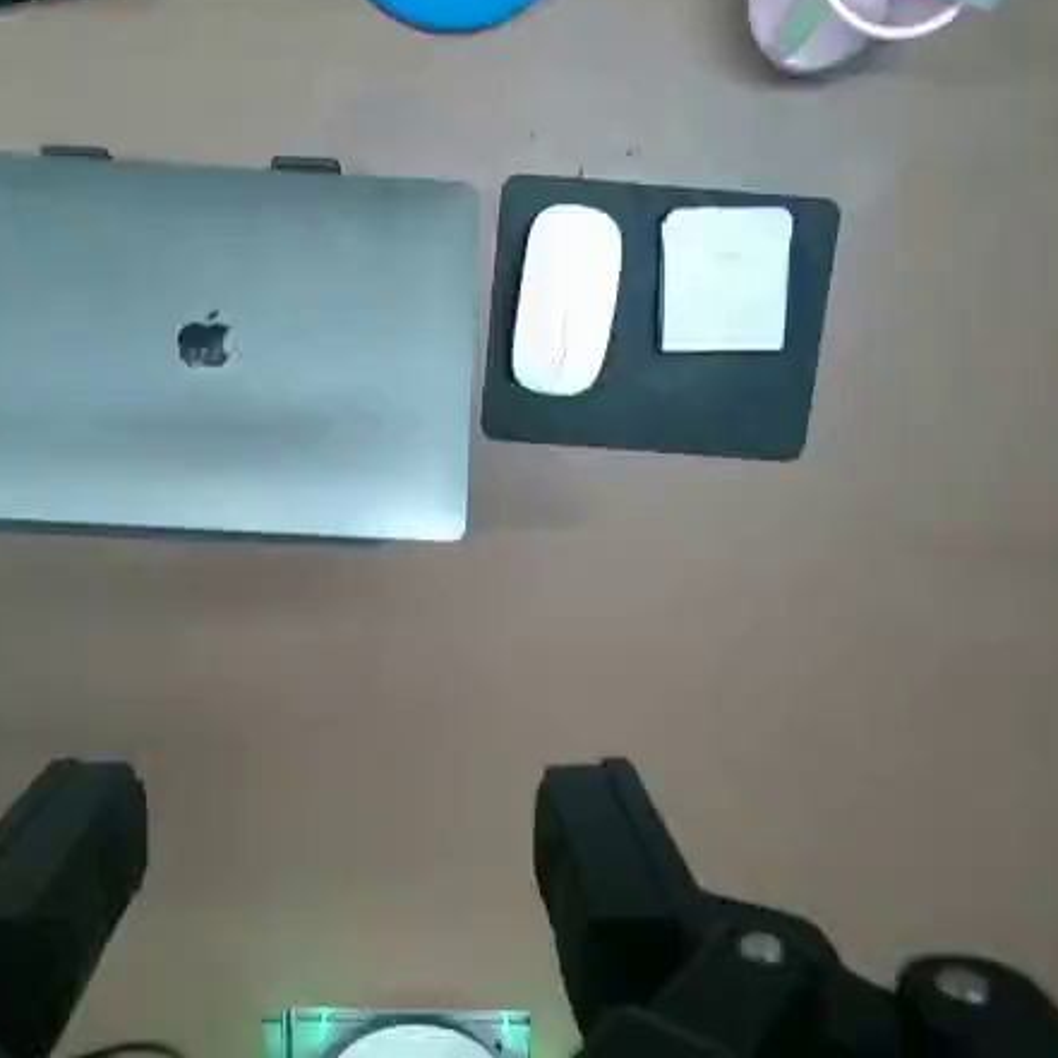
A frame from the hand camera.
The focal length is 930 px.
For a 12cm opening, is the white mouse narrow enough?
yes
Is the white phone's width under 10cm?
yes
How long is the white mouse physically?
roughly 11.2cm
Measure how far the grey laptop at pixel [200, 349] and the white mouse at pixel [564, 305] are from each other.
roughly 21.5cm
